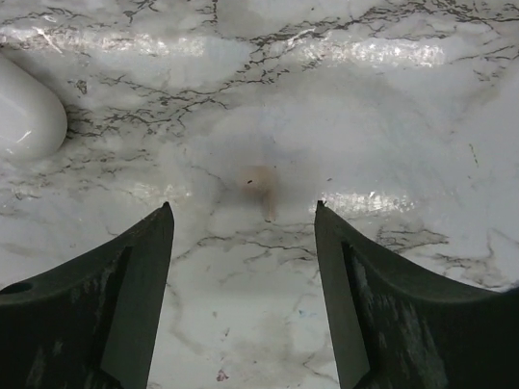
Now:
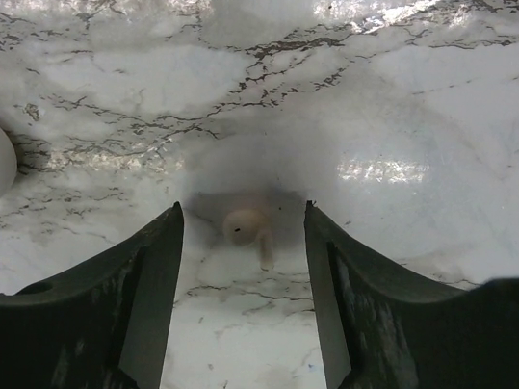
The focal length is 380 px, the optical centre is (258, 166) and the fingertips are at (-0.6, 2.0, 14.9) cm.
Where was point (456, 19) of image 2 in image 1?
[405, 19]
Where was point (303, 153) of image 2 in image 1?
[294, 121]
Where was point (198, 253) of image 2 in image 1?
[208, 207]
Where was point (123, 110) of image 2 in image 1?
[154, 85]
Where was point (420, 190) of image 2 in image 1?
[385, 151]
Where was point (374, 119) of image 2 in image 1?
[347, 94]
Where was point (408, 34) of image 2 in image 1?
[370, 29]
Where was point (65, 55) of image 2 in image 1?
[112, 42]
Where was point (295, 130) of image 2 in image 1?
[287, 102]
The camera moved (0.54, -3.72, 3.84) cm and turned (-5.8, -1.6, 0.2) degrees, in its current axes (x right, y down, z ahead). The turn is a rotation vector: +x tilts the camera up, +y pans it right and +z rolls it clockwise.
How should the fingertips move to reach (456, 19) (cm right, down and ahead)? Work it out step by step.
In image 1: (405, 19)
Lens distortion: small
Corrected for the turn = (405, 19) rotated by (5.8, 1.6, -0.2) degrees = (424, -30)
Disparity in y = -30 − 19 = -49 px
Pixels from centre = -30 − 166 = -196 px
Depth = (focal length × move down − pixels from centre × move ahead) ÷ disparity = (380 × (-3.72) − (-196) × 3.84) ÷ (-49) = (-1413.6 − (-752.64)) ÷ (-49) = -660.96 ÷ (-49) = 13.5 cm
Right of the camera ≈ 7.2 cm
Down from the camera ≈ -5.3 cm
Offset = (right, down, depth) − fingertips = (7.2, -5.3, 13.5) − (-0.6, 2.0, 14.9) = (7.8, -7.3, -1.4) cm
Between the fingers? no
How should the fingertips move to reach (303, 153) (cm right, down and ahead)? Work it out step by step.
In image 1: (294, 121)
Lens distortion: small
Corrected for the turn = (294, 121) rotated by (5.8, 1.6, -0.2) degrees = (305, 81)
Disparity in y = 81 − 153 = -72 px
Pixels from centre = 81 − 166 = -85 px
Depth = (focal length × move down − pixels from centre × move ahead) ÷ disparity = (380 × (-3.72) − (-85) × 3.84) ÷ (-72) = (-1413.6 − (-326.4)) ÷ (-72) = -1087.2 ÷ (-72) = 15.1 cm
Right of the camera = (x − centre x) × depth ÷ focal length = (303 − 258) × 15.1 ÷ 380 = 1.8 cm
Down from the camera = (y − centre y) × depth ÷ focal length = (153 − 166) × 15.1 ÷ 380 = -0.5 cm
Offset = (right, down, depth) − fingertips = (1.8, -0.5, 15.1) − (-0.6, 2.0, 14.9) = (2.4, -2.5, 0.2) cm
Between the fingers? no
